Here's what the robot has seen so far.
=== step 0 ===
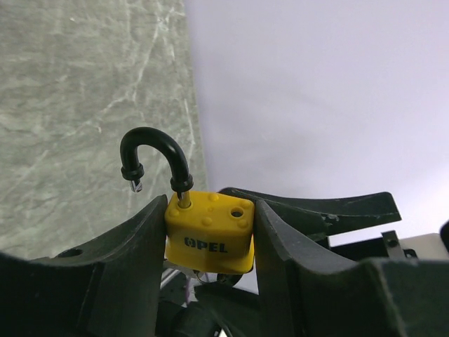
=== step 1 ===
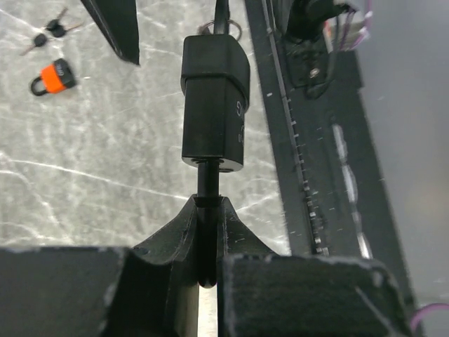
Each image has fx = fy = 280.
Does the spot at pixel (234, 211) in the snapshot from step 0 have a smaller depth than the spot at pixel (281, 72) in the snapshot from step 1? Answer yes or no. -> Yes.
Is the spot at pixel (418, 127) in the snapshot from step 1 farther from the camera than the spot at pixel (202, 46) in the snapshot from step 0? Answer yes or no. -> No.
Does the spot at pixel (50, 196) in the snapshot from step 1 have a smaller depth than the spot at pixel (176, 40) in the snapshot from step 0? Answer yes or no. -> Yes.
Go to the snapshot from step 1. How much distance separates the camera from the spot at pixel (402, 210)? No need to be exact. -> 399 mm.
